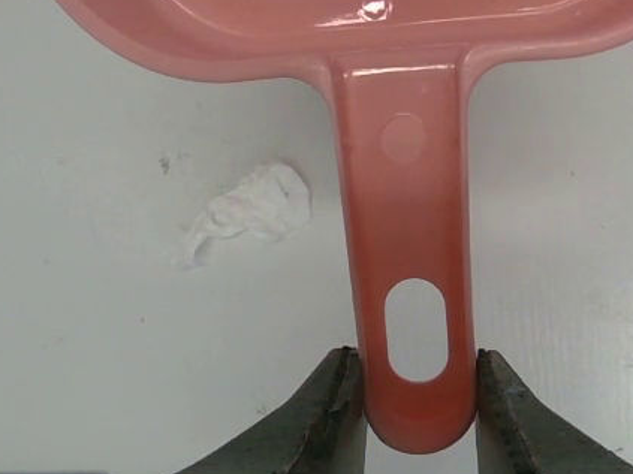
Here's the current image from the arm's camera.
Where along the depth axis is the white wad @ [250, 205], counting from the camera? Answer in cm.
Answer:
That's 35 cm.
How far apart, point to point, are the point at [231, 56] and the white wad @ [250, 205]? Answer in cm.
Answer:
Looks like 21 cm.
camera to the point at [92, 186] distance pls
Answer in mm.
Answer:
The depth is 393 mm.
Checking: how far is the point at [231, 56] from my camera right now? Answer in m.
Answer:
Its depth is about 0.13 m.
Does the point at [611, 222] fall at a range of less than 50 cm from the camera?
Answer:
Yes.
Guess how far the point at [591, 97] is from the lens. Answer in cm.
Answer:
29 cm, roughly.
